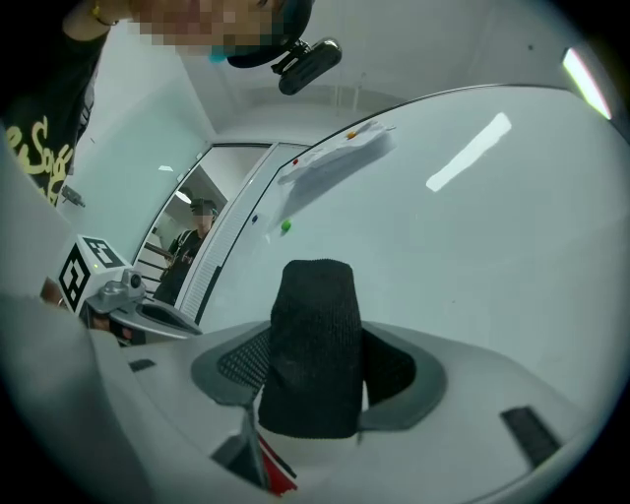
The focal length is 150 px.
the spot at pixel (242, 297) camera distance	31.7cm
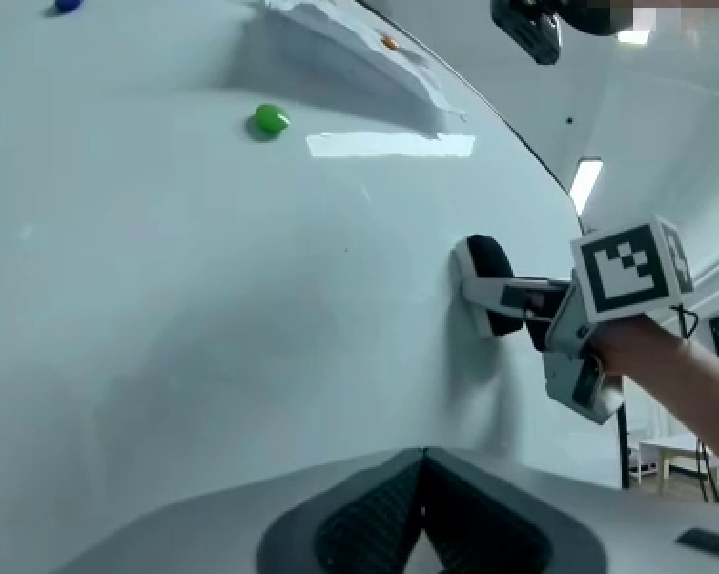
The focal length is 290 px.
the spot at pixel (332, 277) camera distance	21.1cm
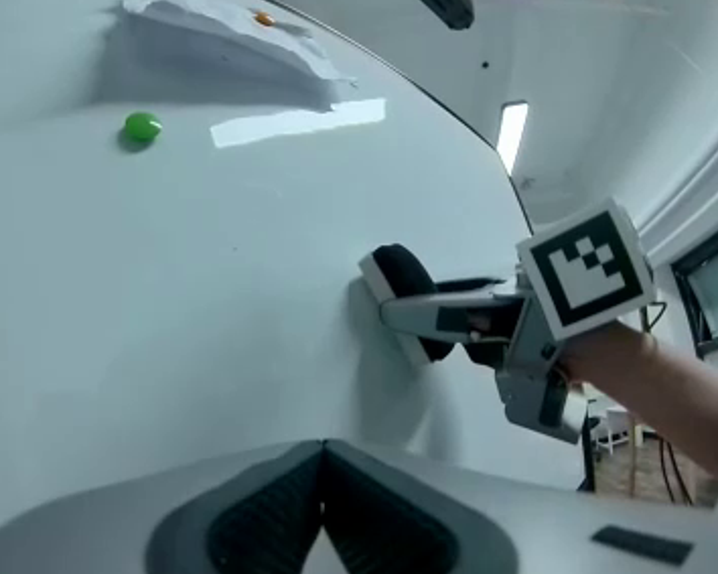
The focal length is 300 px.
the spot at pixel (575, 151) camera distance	317.8cm
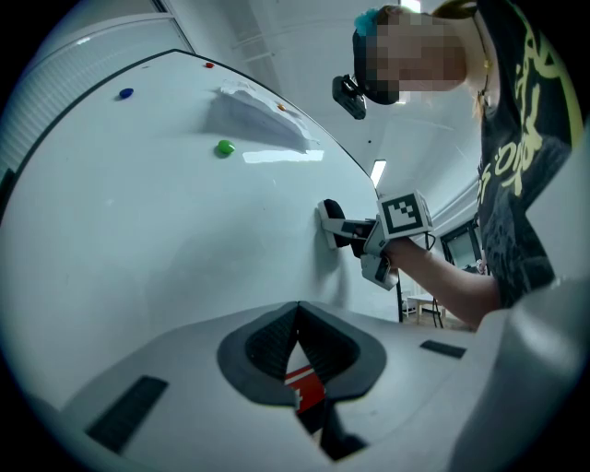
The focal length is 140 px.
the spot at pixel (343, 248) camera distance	33.7cm
